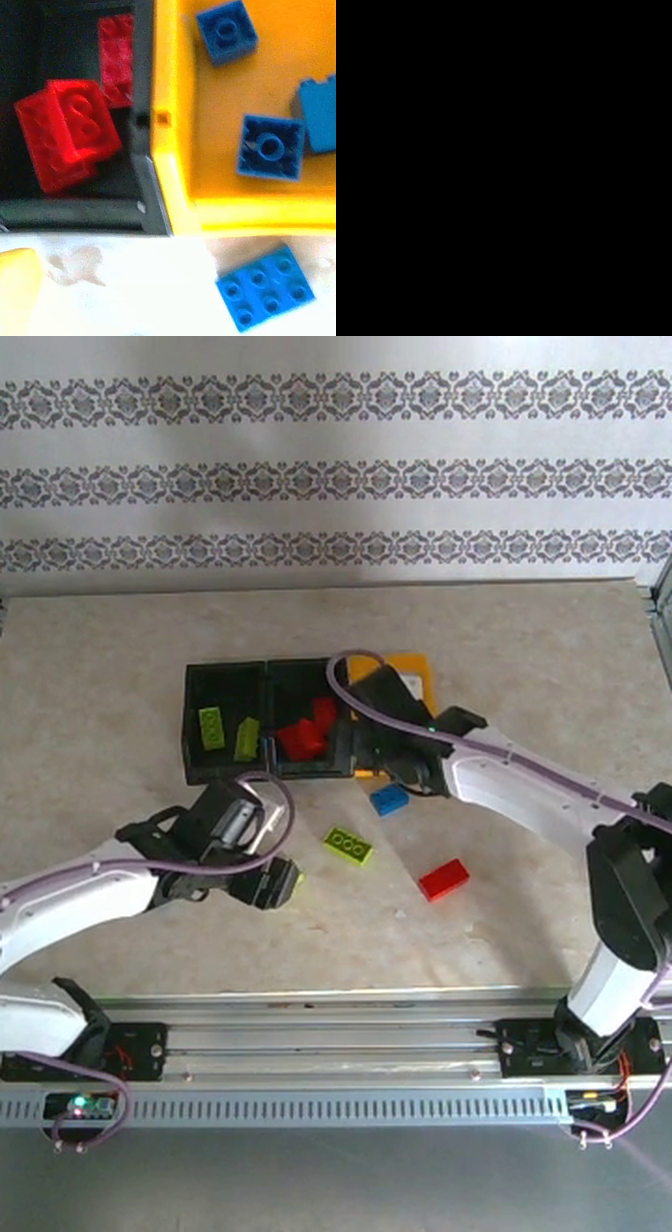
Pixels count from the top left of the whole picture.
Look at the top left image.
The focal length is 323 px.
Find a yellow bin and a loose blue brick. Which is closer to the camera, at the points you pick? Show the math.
Yellow bin: pixel (173, 107), depth ~ 14.4 cm
Loose blue brick: pixel (264, 297), depth ~ 17.9 cm
Comparison: 14.4 < 17.9
Closer to the camera: yellow bin
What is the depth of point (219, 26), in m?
0.20
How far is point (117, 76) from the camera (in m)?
0.21
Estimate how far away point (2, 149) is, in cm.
20.2
